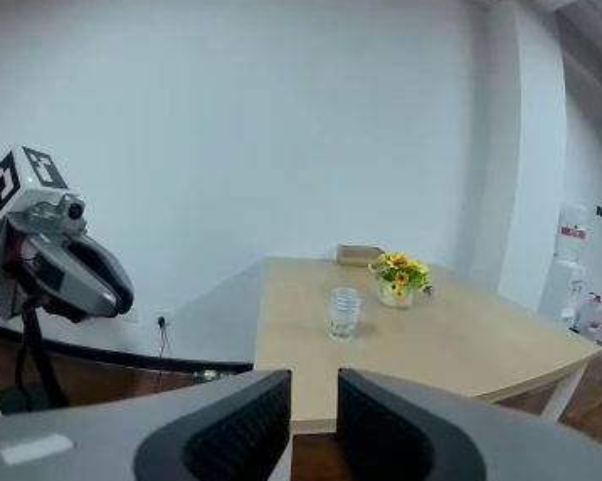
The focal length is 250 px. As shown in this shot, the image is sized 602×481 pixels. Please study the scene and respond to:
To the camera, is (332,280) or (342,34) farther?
(342,34)

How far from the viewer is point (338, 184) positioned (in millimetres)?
1312

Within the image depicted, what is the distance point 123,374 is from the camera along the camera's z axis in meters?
1.25

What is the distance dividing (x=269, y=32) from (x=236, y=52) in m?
0.21

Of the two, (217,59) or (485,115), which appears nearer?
(217,59)

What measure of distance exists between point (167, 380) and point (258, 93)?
1.66 metres

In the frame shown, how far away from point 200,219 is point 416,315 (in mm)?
1077

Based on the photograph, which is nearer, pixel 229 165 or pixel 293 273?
pixel 293 273

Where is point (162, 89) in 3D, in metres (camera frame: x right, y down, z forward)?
(-0.715, -0.771, 1.117)

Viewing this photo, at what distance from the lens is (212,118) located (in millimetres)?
1178

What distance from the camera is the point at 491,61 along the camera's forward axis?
3.977 ft

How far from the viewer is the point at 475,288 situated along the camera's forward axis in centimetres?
100.6

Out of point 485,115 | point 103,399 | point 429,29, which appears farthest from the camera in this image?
point 485,115

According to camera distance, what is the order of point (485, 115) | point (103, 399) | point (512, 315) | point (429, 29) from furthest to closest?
point (485, 115)
point (429, 29)
point (103, 399)
point (512, 315)

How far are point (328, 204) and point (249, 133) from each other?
54.2cm

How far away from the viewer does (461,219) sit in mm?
1428

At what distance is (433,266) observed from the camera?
4.511 ft

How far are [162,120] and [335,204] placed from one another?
999 mm

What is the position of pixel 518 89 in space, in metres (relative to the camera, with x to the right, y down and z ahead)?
(1.244, -0.886, 1.059)

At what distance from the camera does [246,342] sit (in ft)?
4.65

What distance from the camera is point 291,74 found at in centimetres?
117.6

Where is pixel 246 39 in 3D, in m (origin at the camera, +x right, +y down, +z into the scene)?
(-0.290, -1.037, 1.112)

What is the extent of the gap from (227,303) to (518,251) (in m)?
1.74
